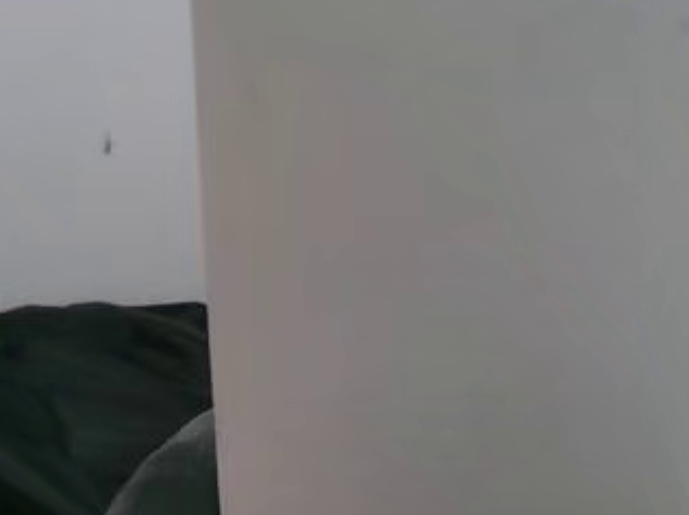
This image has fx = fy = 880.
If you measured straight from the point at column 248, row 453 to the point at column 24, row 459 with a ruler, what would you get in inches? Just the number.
15.5
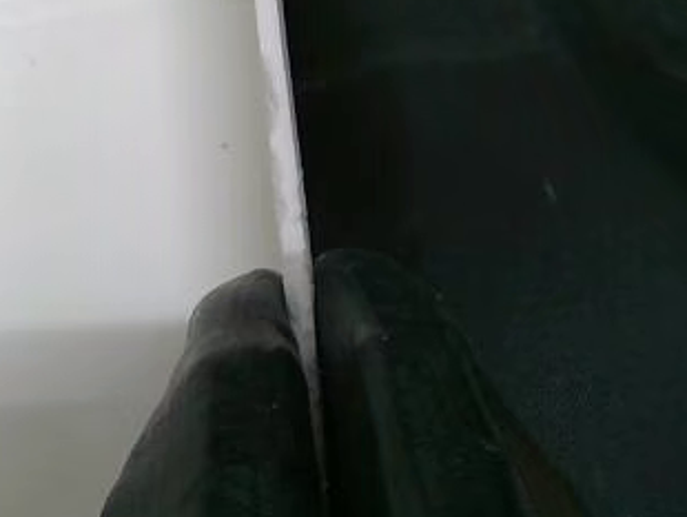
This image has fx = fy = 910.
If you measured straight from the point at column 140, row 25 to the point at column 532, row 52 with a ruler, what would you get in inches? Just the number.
2.7
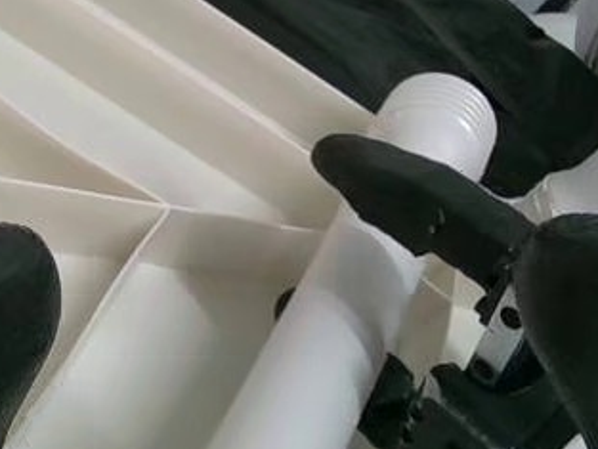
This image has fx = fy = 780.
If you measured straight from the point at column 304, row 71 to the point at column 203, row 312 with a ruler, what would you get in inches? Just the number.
4.1
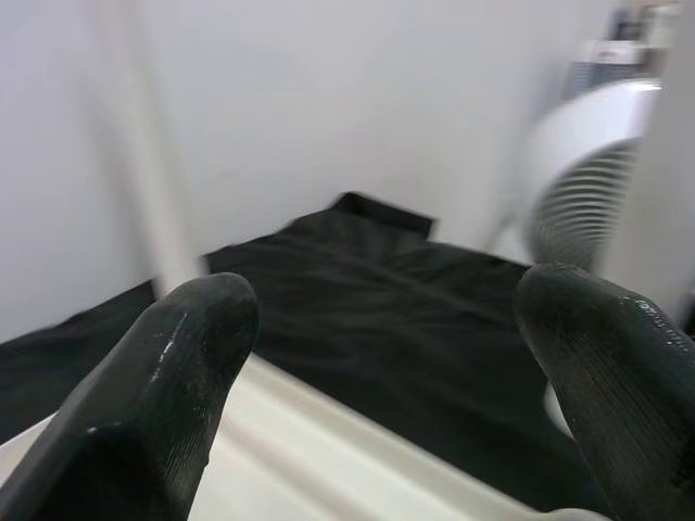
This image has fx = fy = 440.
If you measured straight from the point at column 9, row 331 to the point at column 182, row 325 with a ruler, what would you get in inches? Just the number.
17.5
